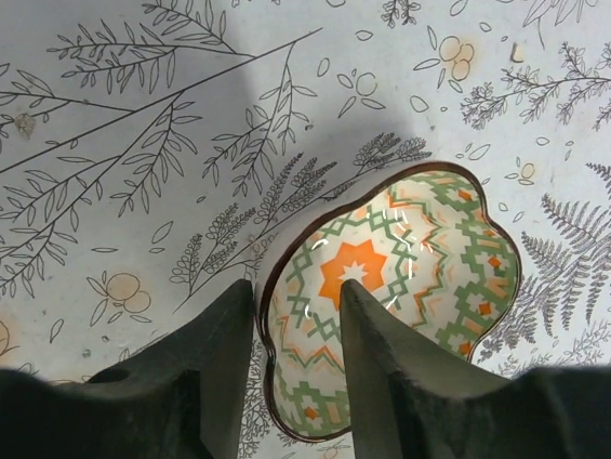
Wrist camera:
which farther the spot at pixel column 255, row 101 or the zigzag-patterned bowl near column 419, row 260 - The zigzag-patterned bowl near column 419, row 260
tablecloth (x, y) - column 52, row 76
